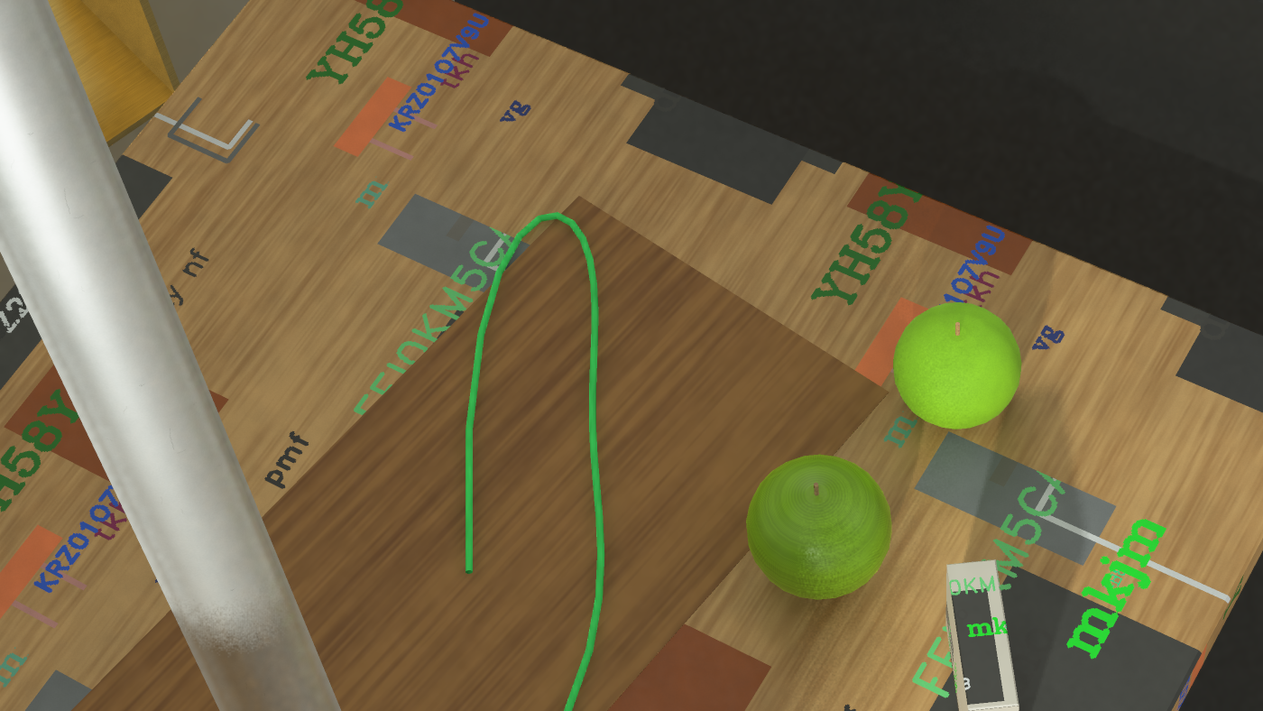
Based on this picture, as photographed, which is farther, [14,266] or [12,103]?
[14,266]

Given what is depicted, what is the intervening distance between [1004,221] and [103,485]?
2.212 feet

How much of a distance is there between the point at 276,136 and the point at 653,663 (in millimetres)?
452

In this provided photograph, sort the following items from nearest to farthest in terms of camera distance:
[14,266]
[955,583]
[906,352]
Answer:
[14,266] → [955,583] → [906,352]

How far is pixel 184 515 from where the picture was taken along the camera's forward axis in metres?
1.103

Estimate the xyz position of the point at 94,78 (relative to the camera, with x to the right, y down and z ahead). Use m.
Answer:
(-0.597, -0.307, 2.937)

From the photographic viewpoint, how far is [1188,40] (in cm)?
160.5

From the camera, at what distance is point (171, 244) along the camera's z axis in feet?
5.414

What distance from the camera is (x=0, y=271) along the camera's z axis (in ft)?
9.243

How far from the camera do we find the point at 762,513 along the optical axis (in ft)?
4.712

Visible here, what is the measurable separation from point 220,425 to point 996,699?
462 millimetres

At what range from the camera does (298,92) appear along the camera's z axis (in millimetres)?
1706

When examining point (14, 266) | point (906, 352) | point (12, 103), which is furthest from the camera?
point (906, 352)

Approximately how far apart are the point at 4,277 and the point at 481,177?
129.1 cm

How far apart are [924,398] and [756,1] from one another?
1.422 ft

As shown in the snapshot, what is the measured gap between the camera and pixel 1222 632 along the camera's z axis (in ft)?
7.119

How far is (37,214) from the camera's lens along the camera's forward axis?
96.2 centimetres

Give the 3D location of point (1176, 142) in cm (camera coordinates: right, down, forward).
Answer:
(34.9, -13.6, 169.0)

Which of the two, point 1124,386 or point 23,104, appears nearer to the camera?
point 23,104

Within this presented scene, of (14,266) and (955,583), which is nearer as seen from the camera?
(14,266)

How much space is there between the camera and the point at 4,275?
2.814 m

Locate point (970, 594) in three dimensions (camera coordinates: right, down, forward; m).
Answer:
(0.178, 0.125, 1.388)

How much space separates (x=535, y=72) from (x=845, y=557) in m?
0.437
